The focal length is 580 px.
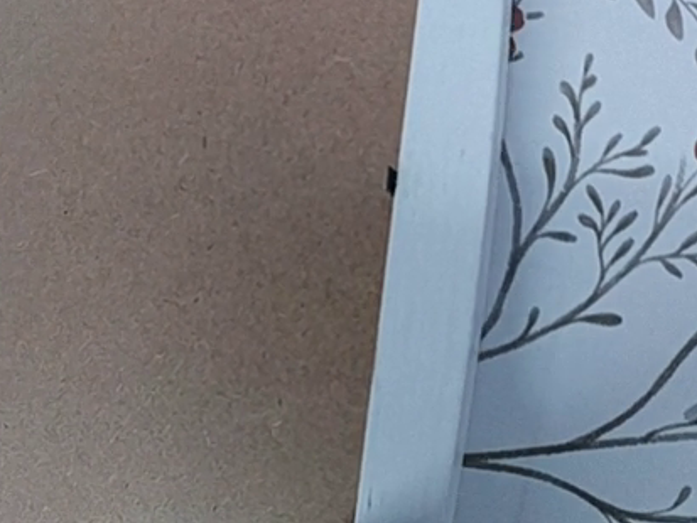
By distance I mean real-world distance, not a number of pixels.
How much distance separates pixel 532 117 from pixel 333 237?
4.3cm

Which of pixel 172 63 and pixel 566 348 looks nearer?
pixel 566 348

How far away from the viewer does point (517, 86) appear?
0.334 ft

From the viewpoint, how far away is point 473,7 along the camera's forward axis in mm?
101

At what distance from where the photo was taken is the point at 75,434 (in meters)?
0.120

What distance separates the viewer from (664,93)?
0.093 metres

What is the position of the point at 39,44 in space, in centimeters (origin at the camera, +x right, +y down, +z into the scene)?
(-8.2, -5.8, 13.1)

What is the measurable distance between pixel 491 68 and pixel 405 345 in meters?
0.052

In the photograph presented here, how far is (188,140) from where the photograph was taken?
115 mm

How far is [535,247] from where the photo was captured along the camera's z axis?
3.89 inches

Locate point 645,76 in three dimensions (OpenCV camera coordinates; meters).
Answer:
(0.055, -0.035, 0.094)

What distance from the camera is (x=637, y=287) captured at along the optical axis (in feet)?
0.302

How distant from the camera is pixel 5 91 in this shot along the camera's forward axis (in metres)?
0.133

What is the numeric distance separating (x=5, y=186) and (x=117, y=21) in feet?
0.165

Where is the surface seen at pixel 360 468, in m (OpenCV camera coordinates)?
(0.002, 0.037, 0.099)

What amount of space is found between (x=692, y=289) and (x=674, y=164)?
23mm

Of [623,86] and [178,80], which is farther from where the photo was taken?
[178,80]

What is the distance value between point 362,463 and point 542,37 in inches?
3.40

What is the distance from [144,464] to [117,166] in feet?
0.213

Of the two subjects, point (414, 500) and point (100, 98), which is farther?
point (100, 98)

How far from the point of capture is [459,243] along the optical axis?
97mm
